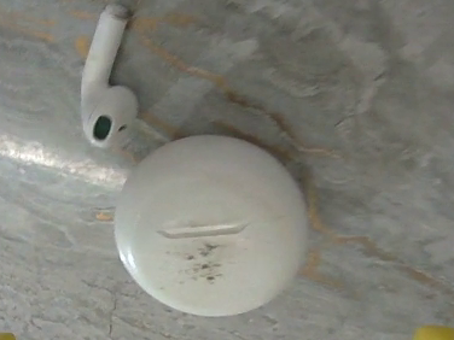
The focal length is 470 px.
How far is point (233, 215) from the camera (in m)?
0.111
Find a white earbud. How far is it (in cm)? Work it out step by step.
Pixel: (108, 106)
Endpoints: (109, 5), (109, 147)
Size in the image = 147 − 5 = 142 px
True size ≈ 3.3 cm
Depth = focal length × true size / size in the image = 470 × 3.3 / 142 = 10.9 cm
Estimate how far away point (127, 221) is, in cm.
11.6
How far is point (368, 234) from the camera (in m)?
0.131
